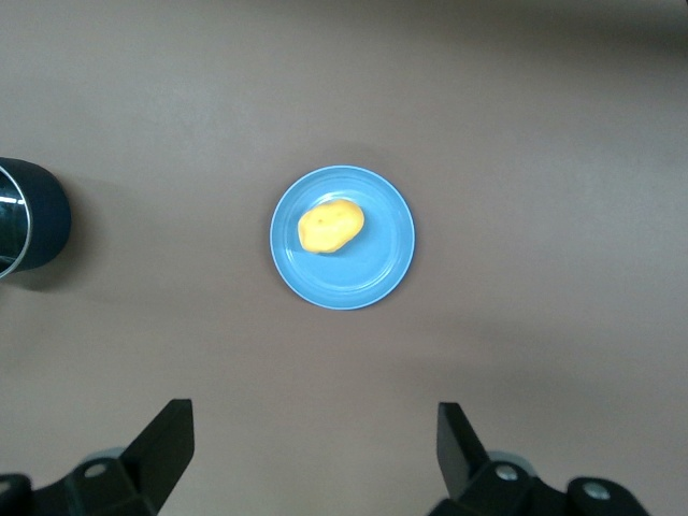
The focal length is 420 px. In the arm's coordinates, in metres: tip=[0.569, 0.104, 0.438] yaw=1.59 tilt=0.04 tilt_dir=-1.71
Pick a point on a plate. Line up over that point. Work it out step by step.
Plate: pixel (349, 278)
Going straight down, the gripper lands at: (349, 268)
Offset right in the picture ≈ 0.001 m
Offset up in the picture ≈ -0.015 m
Picture right, in the arm's axes = (cos(yaw), sin(yaw)) = (cos(1.59), sin(1.59)) = (-0.019, 1.000)
Picture up, in the arm's axes = (-sin(yaw), cos(yaw)) = (-1.000, -0.019)
Move = offset right × picture right + offset up × picture up = 0.001 × (-0.019, 1.000) + (-0.015) × (-1.000, -0.019) = (0.015, 0.001) m
Goal = tip + move = (0.569, 0.104) + (0.015, 0.001) = (0.584, 0.105) m
Distance to move = √(0.015² + 0.001²) = 0.015 m
Lined up already (within 0.02 m)? 0.015 < 0.02, so yes
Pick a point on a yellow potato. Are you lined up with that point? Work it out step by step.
Yellow potato: pixel (330, 225)
Going straight down, the gripper lands at: (349, 268)
Offset right in the picture ≈ -0.022 m
Offset up in the picture ≈ 0.062 m
Picture right, in the arm's axes = (cos(yaw), sin(yaw)) = (cos(1.59), sin(1.59)) = (-0.019, 1.000)
Picture up, in the arm's axes = (-sin(yaw), cos(yaw)) = (-1.000, -0.019)
Move = offset right × picture right + offset up × picture up = -0.022 × (-0.019, 1.000) + 0.062 × (-1.000, -0.019) = (-0.062, -0.023) m
Goal = tip + move = (0.569, 0.104) + (-0.062, -0.023) = (0.507, 0.081) m
Distance to move = √((-0.062)² + (-0.023)²) = 0.066 m
Lined up (within 0.02 m)? 0.066 ≥ 0.02, so no
